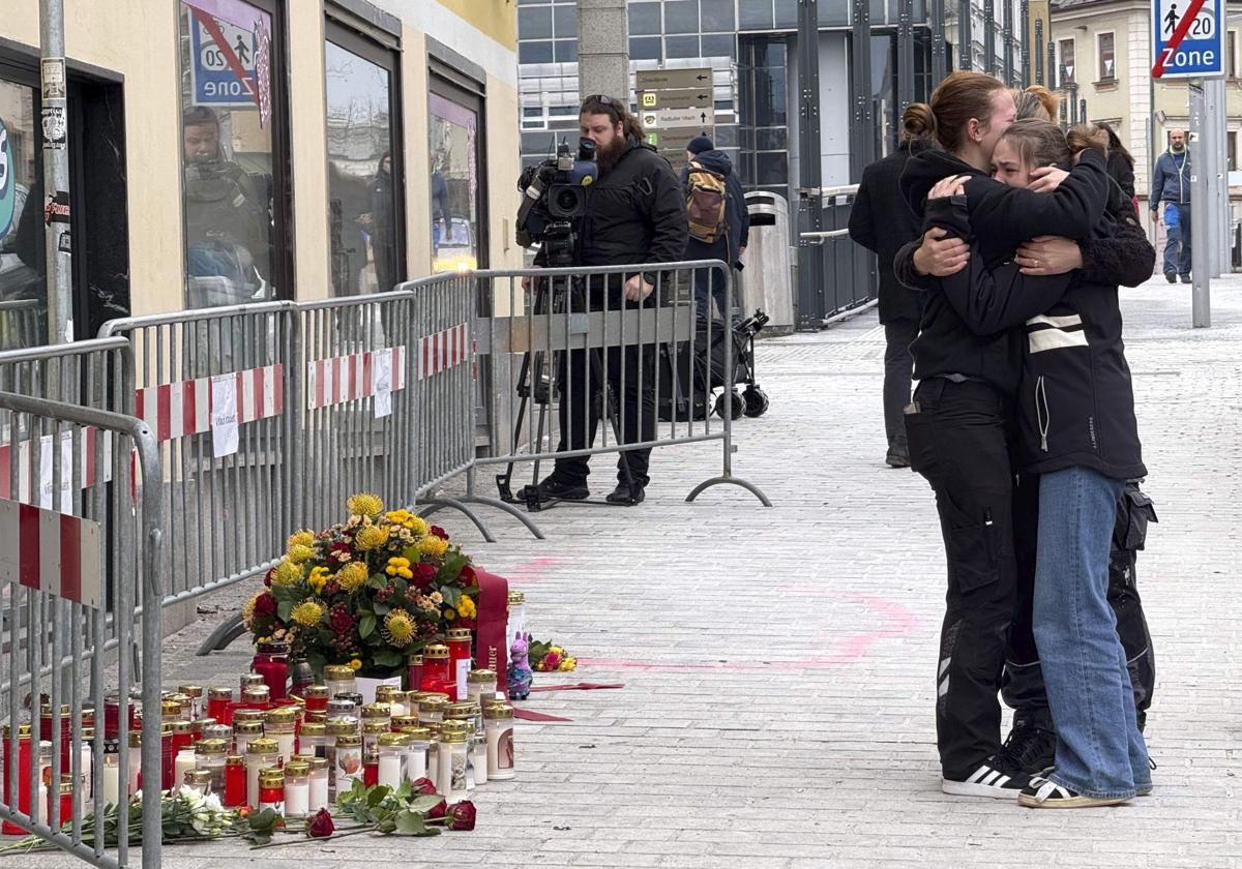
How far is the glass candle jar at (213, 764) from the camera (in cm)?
942.4
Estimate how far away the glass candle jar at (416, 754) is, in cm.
962.8
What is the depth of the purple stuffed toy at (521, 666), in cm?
1186.1
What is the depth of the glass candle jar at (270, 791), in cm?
929.1
